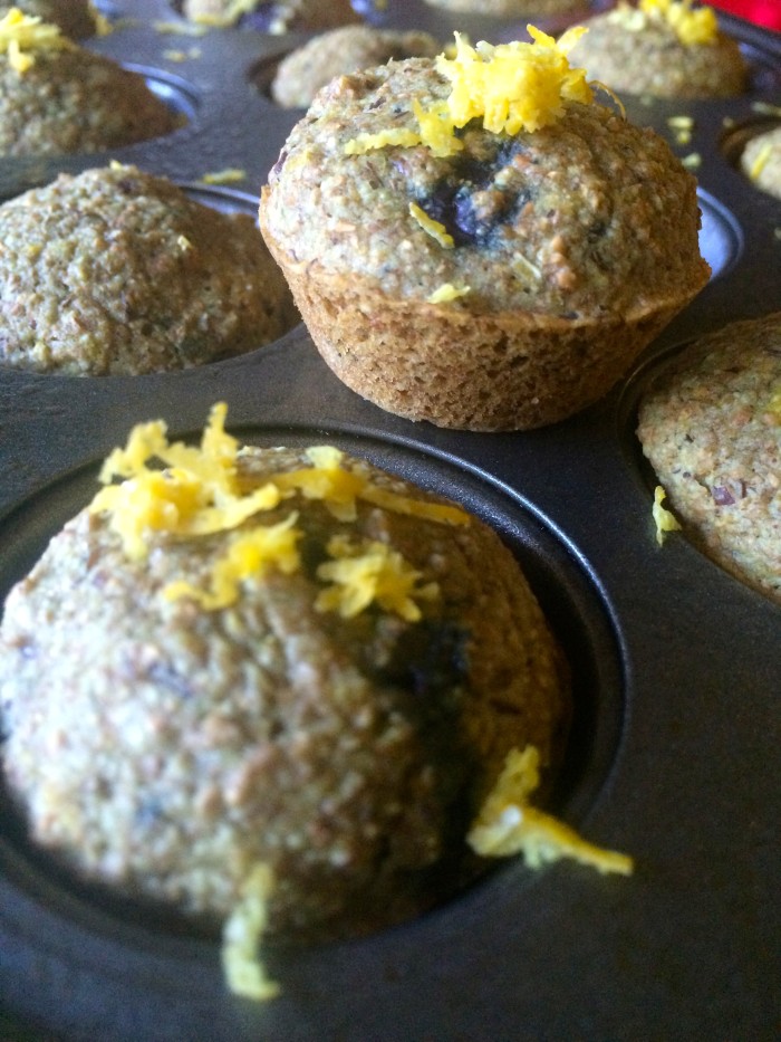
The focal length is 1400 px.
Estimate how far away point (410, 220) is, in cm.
15.2
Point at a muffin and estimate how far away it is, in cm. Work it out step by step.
Pixel: (481, 237)
Edges: (263, 193), (705, 280)
Apparent span = sqrt((705 - 263)**2 + (280 - 193)**2) = 450 px
True span ~ 5.0 cm
Distance = focal length * true span / apparent span = 1400 * 5.0 / 450 = 15.6 cm
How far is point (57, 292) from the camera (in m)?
0.184
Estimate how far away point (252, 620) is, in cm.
12.6
